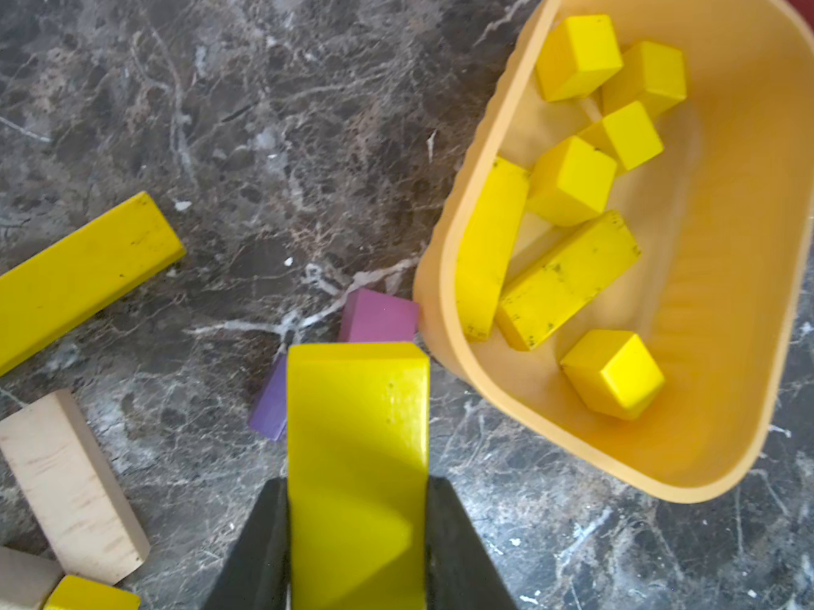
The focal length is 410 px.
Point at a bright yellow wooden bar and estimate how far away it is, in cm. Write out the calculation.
Pixel: (358, 387)
Endpoints: (288, 489), (425, 489)
Size in the image = 425 − 288 = 137 px
Actual size ≈ 2.8 cm
Depth = focal length × actual size / size in the image = 410 × 2.8 / 137 = 8.4 cm
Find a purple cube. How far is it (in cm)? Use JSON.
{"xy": [378, 317], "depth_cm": 18.2}
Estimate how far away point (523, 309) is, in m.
0.210
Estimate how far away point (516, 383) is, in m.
0.219
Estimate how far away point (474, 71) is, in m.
0.245
